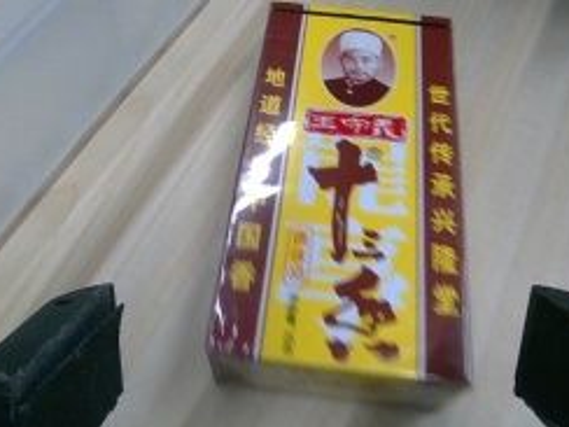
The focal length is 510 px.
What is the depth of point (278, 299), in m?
0.116
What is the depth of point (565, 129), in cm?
17.4
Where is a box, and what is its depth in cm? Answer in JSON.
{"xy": [339, 320], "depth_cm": 11.4}
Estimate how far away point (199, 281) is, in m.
0.146
